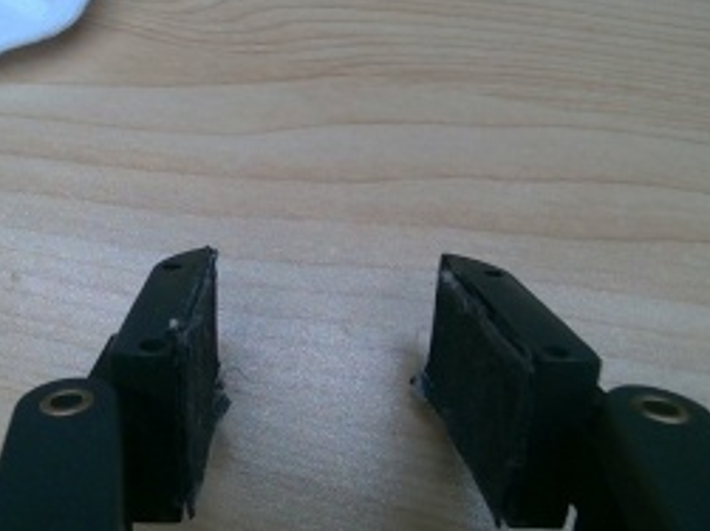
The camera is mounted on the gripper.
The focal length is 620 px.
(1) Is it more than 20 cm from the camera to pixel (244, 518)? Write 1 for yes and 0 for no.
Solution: 0
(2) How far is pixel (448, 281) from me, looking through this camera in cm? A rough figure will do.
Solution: 9 cm.
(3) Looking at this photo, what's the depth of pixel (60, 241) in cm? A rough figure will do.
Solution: 11 cm, roughly.
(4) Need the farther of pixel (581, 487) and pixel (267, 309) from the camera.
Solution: My answer is pixel (267, 309).
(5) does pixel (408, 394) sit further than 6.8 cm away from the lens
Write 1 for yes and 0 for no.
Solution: 1
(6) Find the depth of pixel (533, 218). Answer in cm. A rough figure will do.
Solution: It's roughly 13 cm from the lens.
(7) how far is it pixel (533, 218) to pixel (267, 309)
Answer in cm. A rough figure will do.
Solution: Looks like 6 cm.
